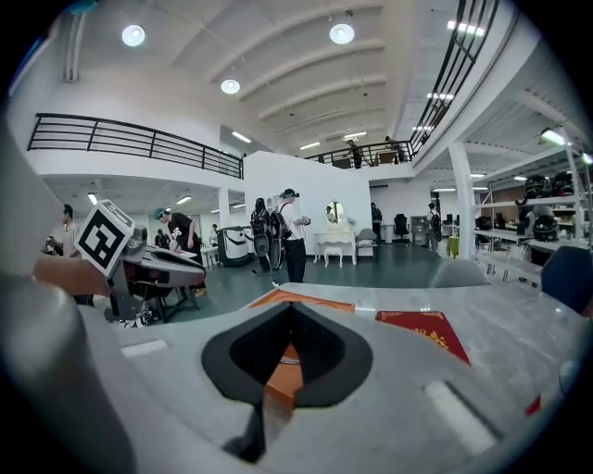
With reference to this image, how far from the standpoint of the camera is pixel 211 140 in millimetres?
3663

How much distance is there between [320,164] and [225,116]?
161.12 inches

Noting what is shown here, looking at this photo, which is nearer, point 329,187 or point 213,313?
point 213,313

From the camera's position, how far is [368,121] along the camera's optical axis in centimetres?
437.5

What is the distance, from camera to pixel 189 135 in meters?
3.015

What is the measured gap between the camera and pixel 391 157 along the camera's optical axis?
384.7 centimetres

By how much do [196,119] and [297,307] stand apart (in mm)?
5647

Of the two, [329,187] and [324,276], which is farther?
[329,187]

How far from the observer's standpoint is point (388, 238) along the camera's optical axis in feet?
14.726

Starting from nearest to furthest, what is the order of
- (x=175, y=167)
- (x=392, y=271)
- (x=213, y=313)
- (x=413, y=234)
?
(x=213, y=313) → (x=392, y=271) → (x=175, y=167) → (x=413, y=234)

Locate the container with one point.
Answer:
(299, 299)

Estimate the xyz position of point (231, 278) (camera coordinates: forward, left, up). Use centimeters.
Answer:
(266.9, 129.7, -89.9)

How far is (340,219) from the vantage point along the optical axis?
10.709 feet

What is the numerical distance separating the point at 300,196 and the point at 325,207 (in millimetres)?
746

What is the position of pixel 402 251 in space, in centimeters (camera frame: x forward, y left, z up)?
(332.2, -302.1, -46.8)

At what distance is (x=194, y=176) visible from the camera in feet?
10.620

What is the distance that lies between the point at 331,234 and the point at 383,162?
3.392 metres

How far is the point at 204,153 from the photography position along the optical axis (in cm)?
346.0
